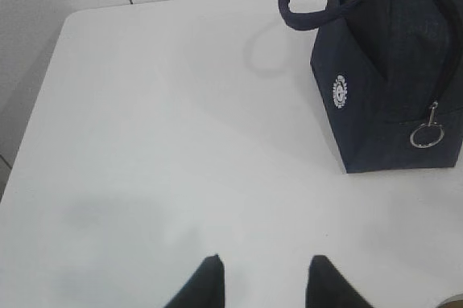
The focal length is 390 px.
To drag the white logo toward the middle of the image, which side of it do you hold, left or right?
Answer:
left
Taking leftward in the camera view as positive, is the sideways position of the white logo minus that of the gripper positive or negative?
Answer:
negative
